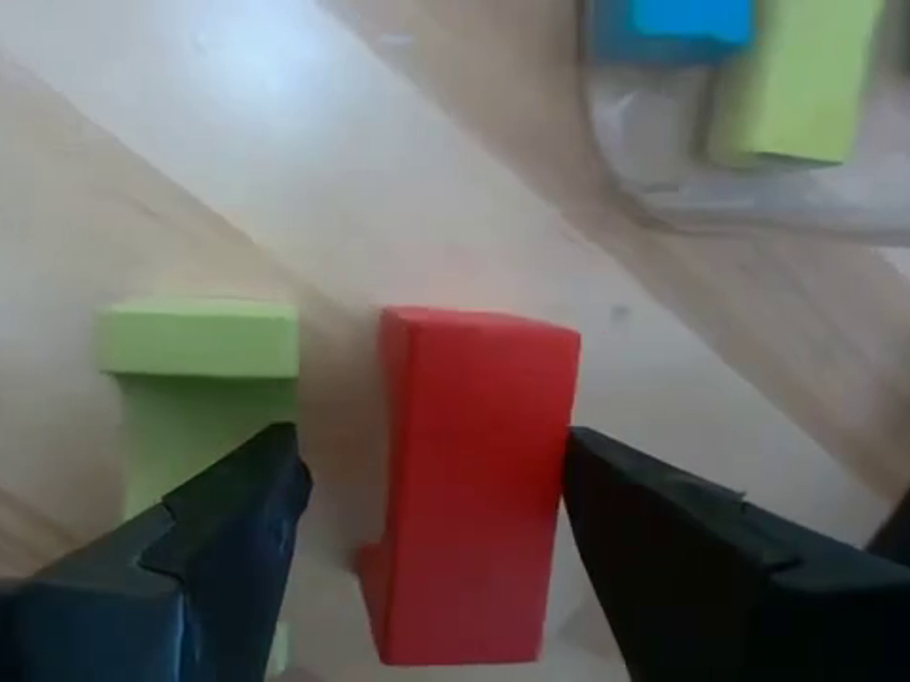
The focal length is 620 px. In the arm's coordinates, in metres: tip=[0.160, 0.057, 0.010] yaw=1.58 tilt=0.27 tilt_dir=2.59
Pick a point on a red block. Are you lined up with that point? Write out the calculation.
Red block: at (478, 366)
Where the gripper would land: (435, 450)
Error right in the picture ~ 0.005 m
Error up in the picture ~ 0.017 m
Picture right, in the arm's axes = (cos(yaw), sin(yaw)) = (cos(1.58), sin(1.58)) = (-0.009, 1.000)
Picture up, in the arm's axes = (-sin(yaw), cos(yaw)) = (-1.000, -0.009)
Move = error right * picture right + error up * picture up = 0.005 * (-0.009, 1.000) + 0.017 * (-1.000, -0.009) = (-0.017, 0.005) m
Target = tip + move = (0.160, 0.057) + (-0.017, 0.005) = (0.143, 0.062) m
Distance to move = sqrt((-0.017)**2 + 0.005**2) = 0.018 m
Lined up (within 0.02 m)? 0.018 < 0.02, so yes
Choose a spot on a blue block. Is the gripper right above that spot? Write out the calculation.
Blue block: at (647, 31)
Where the gripper would land: (435, 450)
Error right in the picture ~ 0.038 m
Error up in the picture ~ 0.074 m
Picture right, in the arm's axes = (cos(yaw), sin(yaw)) = (cos(1.58), sin(1.58)) = (-0.009, 1.000)
Picture up, in the arm's axes = (-sin(yaw), cos(yaw)) = (-1.000, -0.009)
Move = error right * picture right + error up * picture up = 0.038 * (-0.009, 1.000) + 0.074 * (-1.000, -0.009) = (-0.074, 0.037) m
Target = tip + move = (0.160, 0.057) + (-0.074, 0.037) = (0.086, 0.094) m
Distance to move = sqrt((-0.074)**2 + 0.037**2) = 0.083 m
Lined up (within 0.02 m)? 0.083 >= 0.02, so no
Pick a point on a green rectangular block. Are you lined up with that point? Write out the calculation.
Green rectangular block: at (791, 88)
Where the gripper would land: (435, 450)
Error right in the picture ~ 0.069 m
Error up in the picture ~ 0.066 m
Picture right, in the arm's axes = (cos(yaw), sin(yaw)) = (cos(1.58), sin(1.58)) = (-0.009, 1.000)
Picture up, in the arm's axes = (-sin(yaw), cos(yaw)) = (-1.000, -0.009)
Move = error right * picture right + error up * picture up = 0.069 * (-0.009, 1.000) + 0.066 * (-1.000, -0.009) = (-0.067, 0.068) m
Target = tip + move = (0.160, 0.057) + (-0.067, 0.068) = (0.093, 0.125) m
Distance to move = sqrt((-0.067)**2 + 0.068**2) = 0.095 m
Lined up (within 0.02 m)? 0.095 >= 0.02, so no
